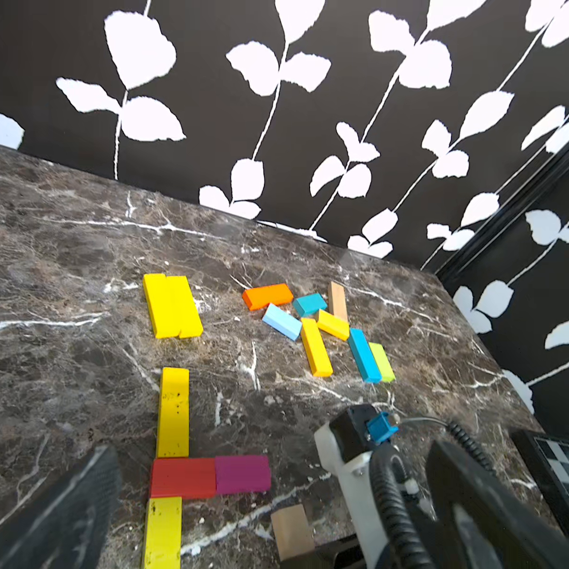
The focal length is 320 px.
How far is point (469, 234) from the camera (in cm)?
88.2
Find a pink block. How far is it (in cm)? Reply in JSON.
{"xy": [243, 472], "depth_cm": 32.4}
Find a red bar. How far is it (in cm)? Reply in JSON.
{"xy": [182, 477], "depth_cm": 29.9}
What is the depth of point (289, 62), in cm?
53.5
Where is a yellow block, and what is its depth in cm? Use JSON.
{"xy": [173, 439], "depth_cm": 31.8}
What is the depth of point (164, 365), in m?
0.380
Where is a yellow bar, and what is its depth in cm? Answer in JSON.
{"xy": [321, 368], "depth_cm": 47.0}
